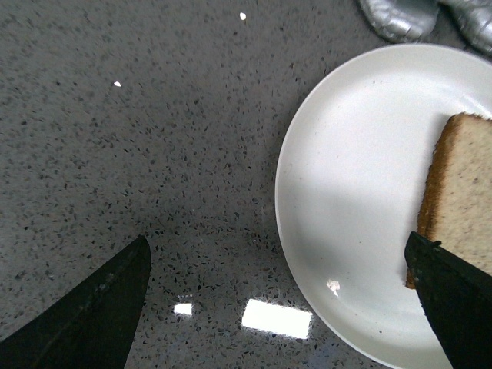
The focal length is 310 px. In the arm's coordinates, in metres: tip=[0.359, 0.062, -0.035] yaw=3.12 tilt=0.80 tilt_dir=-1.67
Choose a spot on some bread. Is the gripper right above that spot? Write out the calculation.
Bread: at (465, 204)
Spot straight below the gripper: (250, 256)
Offset right in the picture ≈ 0.116 m
Offset up in the picture ≈ 0.030 m
Picture right, in the arm's axes = (cos(yaw), sin(yaw)) = (cos(3.12), sin(3.12)) = (-1.000, 0.022)
Picture up, in the arm's axes = (-sin(yaw), cos(yaw)) = (-0.022, -1.000)
Move = offset right × picture right + offset up × picture up = 0.116 × (-1.000, 0.022) + 0.030 × (-0.022, -1.000) = (-0.117, -0.027) m
Goal = tip + move = (0.359, 0.062) + (-0.117, -0.027) = (0.242, 0.035) m
Length of the move = √((-0.117)² + (-0.027)²) = 0.120 m
Lined up (within 0.02 m)? 0.120 ≥ 0.02, so no
